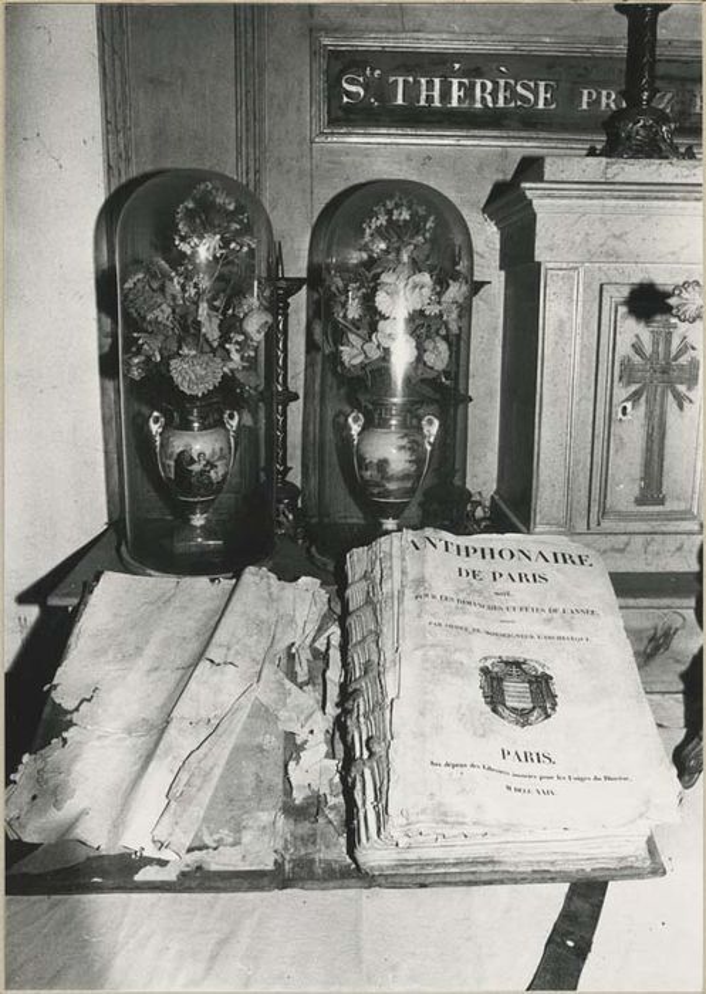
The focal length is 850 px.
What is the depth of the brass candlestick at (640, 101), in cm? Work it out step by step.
Endpoints: (640, 3), (640, 160)
Actual span ≈ 26.3 cm
Span in pixels = 160 − 3 = 157 px
Distance = focal length × actual span / span in pixels = 850 × 26.3 / 157 = 142.4 cm
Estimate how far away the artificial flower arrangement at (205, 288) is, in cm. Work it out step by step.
Endpoints: (201, 181), (201, 398)
Actual span ≈ 33.4 cm
Span in pixels = 398 − 181 = 217 px
Distance = focal length × actual span / span in pixels = 850 × 33.4 / 217 = 130.8 cm
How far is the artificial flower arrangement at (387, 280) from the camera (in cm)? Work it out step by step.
Endpoints: (396, 196), (396, 376)
Actual span ≈ 28.8 cm
Span in pixels = 376 − 196 = 180 px
Distance = focal length × actual span / span in pixels = 850 × 28.8 / 180 = 136.0 cm
